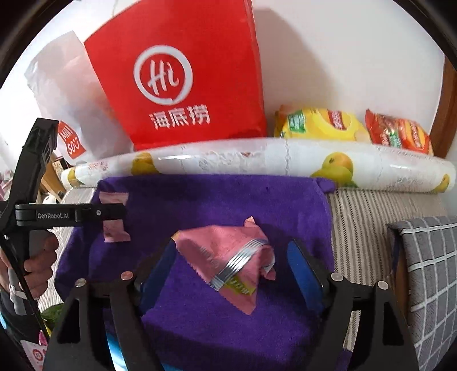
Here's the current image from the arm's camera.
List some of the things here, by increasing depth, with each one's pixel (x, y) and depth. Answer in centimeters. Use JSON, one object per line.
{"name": "purple towel", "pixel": [190, 326], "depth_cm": 13.3}
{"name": "rolled plastic tablecloth", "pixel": [360, 165], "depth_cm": 16.2}
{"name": "yellow snack bag", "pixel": [291, 122], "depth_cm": 23.6}

